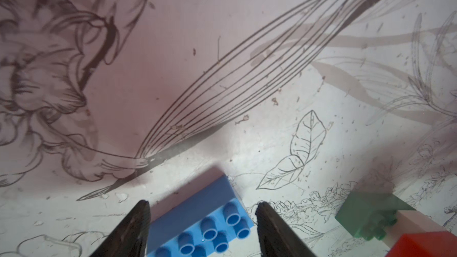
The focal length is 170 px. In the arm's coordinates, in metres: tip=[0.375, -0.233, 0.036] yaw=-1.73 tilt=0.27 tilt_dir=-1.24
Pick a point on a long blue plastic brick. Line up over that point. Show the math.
Long blue plastic brick: at (196, 229)
Going straight down, the gripper lands at: (197, 182)
Offset right in the picture: about -0.004 m
Offset up in the picture: about -0.017 m
Picture right, in the arm's axes = (cos(yaw), sin(yaw)) = (cos(-1.73), sin(-1.73)) = (-0.159, -0.987)
Picture up, in the arm's axes = (-sin(yaw), cos(yaw)) = (0.987, -0.159)
Move = offset right * picture right + offset up * picture up = -0.004 * (-0.159, -0.987) + (-0.017) * (0.987, -0.159) = (-0.016, 0.007) m
New position = tip + move = (0.375, -0.233) + (-0.016, 0.007) = (0.359, -0.226) m
Distance to move = sqrt((-0.016)^2 + 0.007^2) = 0.017 m
Lined up to begin with (within 0.02 m)? 0.017 < 0.02, so yes
